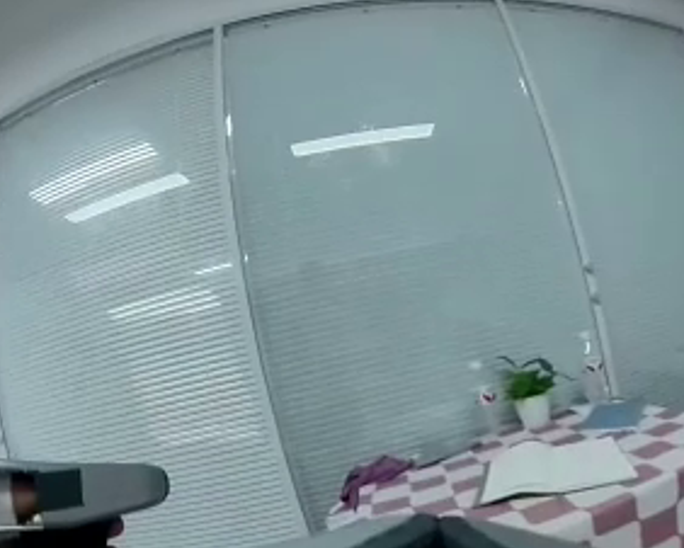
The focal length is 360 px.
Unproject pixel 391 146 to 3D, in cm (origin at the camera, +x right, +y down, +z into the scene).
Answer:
(15.2, -42.6, 120.9)

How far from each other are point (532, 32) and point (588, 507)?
169.9 cm

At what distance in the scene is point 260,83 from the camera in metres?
1.303

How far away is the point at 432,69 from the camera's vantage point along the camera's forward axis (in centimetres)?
126.6

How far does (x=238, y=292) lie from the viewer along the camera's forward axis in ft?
3.708

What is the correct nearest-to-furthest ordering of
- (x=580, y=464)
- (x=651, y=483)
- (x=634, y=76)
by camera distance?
1. (x=651, y=483)
2. (x=580, y=464)
3. (x=634, y=76)

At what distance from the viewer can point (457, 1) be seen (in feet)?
4.403

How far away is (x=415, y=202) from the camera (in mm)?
1163

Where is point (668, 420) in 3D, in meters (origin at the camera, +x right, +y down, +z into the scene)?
(0.735, 0.321, 0.578)

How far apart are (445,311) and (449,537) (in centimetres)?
104.4

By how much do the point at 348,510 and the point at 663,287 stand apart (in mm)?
1354

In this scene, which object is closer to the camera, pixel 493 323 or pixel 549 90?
pixel 493 323

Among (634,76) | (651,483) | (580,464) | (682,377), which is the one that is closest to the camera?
(651,483)

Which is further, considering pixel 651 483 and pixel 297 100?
pixel 297 100

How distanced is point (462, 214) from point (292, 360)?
70.1 cm

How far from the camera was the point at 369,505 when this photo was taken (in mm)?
709

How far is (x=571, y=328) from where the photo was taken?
103.8 centimetres

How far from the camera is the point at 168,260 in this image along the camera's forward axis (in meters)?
1.183

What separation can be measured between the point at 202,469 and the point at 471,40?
1.784 m

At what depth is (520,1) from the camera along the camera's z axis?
4.375ft

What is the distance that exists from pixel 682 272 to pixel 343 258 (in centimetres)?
130.1

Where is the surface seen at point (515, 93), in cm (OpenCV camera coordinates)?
(60.7, -70.1, 122.6)

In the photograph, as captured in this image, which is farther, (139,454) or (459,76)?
(459,76)
